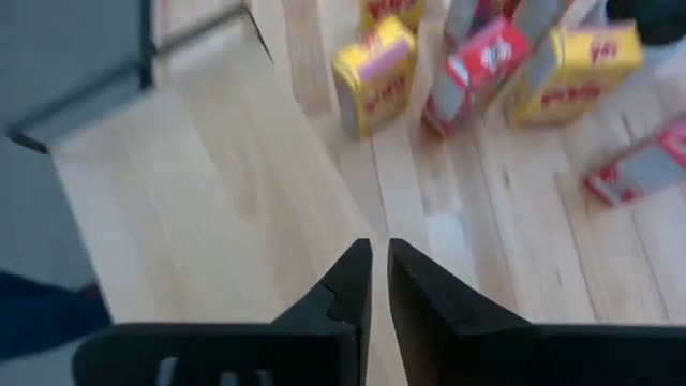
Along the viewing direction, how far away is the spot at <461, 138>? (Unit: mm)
413
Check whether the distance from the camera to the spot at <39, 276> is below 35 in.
No
